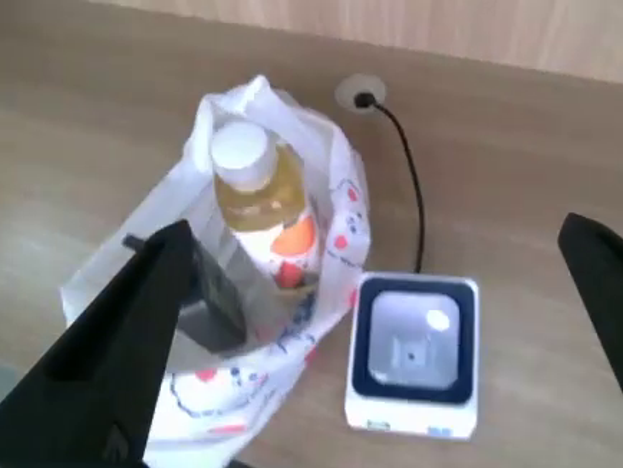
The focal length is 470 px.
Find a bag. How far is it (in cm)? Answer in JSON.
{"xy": [221, 392], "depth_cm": 30.4}
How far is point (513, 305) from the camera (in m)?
0.405
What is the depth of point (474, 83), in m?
0.527
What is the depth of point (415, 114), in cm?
51.8
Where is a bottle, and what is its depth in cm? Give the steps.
Pixel: (263, 201)
Edge pixels: (224, 221), (308, 196)
Size in the image = sqrt((308 - 224)^2 + (221 - 196)^2) = 88 px
Actual size: about 5.9 cm
Distance from the camera = focal length * actual size / size in the image = 470 * 5.9 / 88 = 31.5 cm
